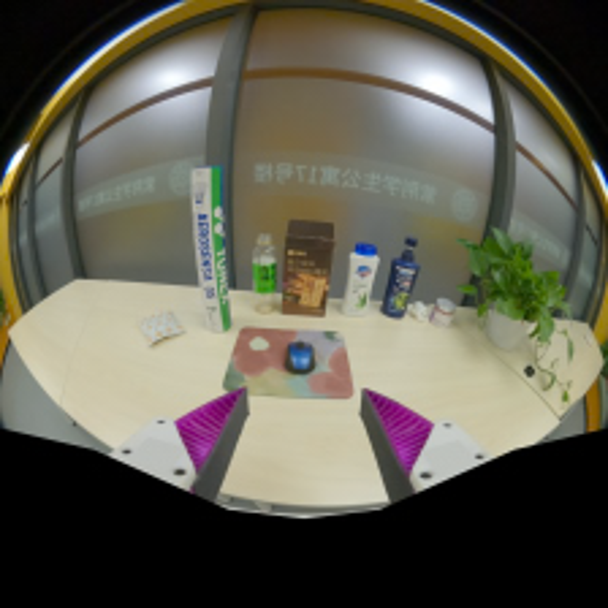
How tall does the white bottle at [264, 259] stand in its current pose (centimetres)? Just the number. 21.1
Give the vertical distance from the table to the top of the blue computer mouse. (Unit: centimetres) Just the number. 4.5
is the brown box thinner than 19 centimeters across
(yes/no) Yes.
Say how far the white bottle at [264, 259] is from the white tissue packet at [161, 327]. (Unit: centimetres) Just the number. 31.6
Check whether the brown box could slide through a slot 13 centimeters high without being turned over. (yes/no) No.
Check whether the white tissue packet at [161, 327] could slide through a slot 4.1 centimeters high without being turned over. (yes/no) Yes.
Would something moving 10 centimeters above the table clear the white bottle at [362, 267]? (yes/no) No.
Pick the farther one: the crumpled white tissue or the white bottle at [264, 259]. crumpled white tissue
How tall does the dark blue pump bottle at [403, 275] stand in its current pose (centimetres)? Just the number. 17.9
